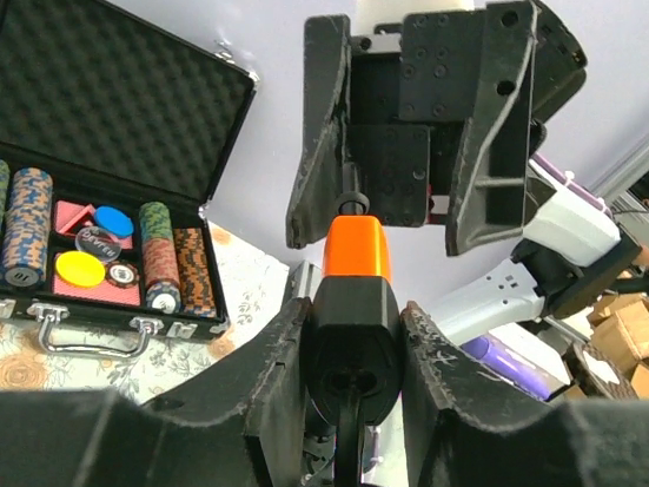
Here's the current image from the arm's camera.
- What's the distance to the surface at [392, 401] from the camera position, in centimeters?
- ~11.9 cm
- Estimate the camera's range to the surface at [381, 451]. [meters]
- ~0.667 m
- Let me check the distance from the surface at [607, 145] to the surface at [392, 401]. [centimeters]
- ~76.9 cm
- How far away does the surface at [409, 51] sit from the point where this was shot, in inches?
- ~9.2 in
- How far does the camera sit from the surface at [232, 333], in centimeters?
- ~67.1 cm
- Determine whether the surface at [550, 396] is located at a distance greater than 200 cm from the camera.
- no
